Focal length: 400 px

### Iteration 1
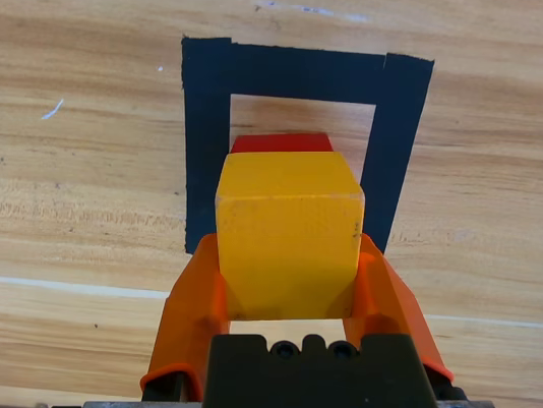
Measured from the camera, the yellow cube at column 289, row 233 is 10.9 cm away.
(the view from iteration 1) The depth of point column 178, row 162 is 18.6 cm.

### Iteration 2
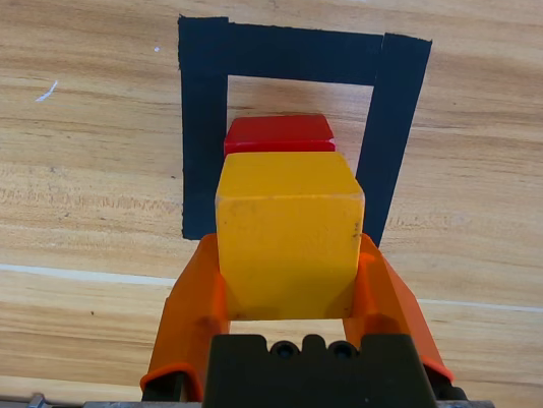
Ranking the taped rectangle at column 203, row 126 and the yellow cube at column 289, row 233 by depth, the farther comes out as the taped rectangle.
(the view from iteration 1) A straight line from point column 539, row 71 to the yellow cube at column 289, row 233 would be 13.4 cm long.
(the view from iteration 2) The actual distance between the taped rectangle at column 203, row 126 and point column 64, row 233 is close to 9.6 cm.
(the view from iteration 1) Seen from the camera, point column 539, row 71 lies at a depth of 16.5 cm.
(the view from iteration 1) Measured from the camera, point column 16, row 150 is 18.6 cm away.
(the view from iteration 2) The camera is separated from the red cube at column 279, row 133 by 15.1 cm.
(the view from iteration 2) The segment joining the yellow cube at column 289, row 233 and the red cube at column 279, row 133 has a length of 5.5 cm.
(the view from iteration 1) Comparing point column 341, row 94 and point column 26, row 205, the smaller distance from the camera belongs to point column 341, row 94.
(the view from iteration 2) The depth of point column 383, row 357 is 7.4 cm.
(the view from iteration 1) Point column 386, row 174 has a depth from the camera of 18.6 cm.
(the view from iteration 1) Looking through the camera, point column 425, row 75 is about 16.7 cm away.
